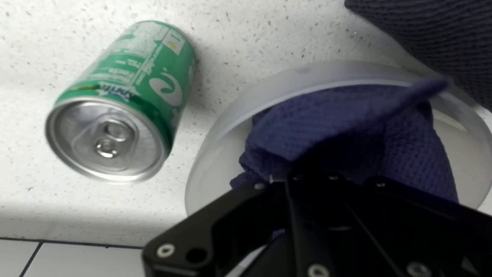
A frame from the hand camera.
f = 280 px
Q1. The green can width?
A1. Approximately 0.055 metres.

